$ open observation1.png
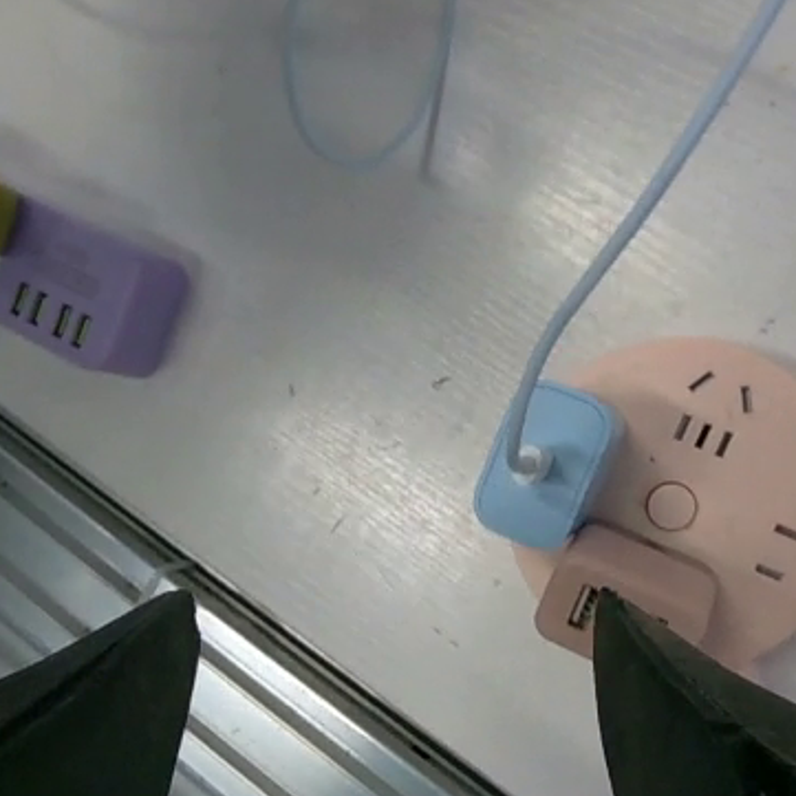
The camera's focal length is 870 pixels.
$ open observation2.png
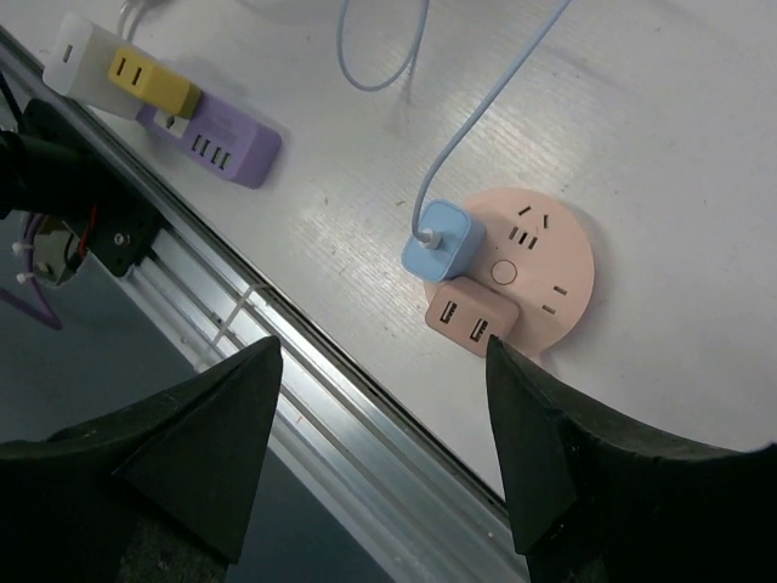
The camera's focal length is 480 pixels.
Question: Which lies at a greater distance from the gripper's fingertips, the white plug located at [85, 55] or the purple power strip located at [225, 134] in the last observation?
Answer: The white plug.

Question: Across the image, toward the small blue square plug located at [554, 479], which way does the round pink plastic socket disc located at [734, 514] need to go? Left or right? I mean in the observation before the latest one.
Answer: Left.

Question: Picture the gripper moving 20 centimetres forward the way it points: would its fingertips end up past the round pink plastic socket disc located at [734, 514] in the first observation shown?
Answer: Yes.

